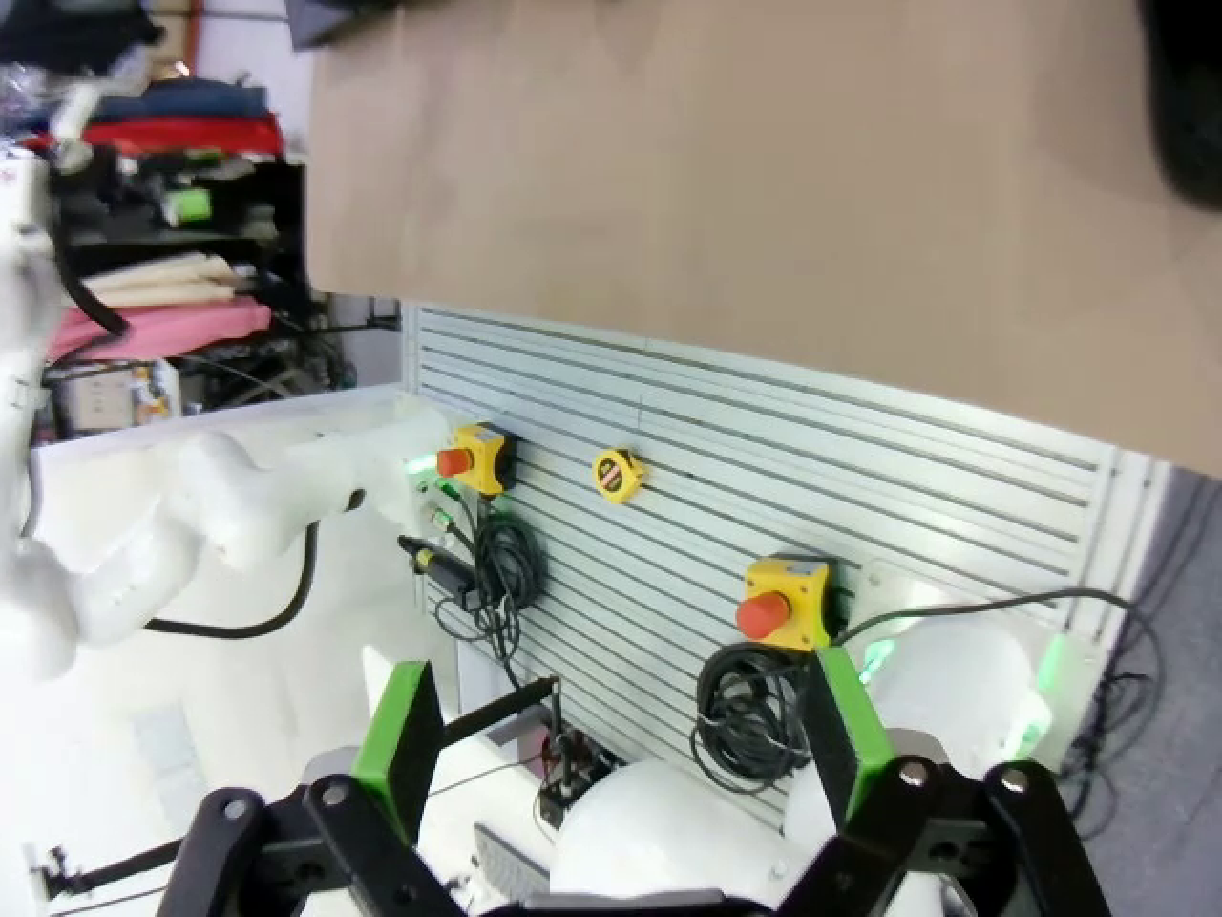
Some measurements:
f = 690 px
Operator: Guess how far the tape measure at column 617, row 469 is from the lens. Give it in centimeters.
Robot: 78.6 centimeters
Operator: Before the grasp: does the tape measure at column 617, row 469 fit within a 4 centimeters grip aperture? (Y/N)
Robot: N
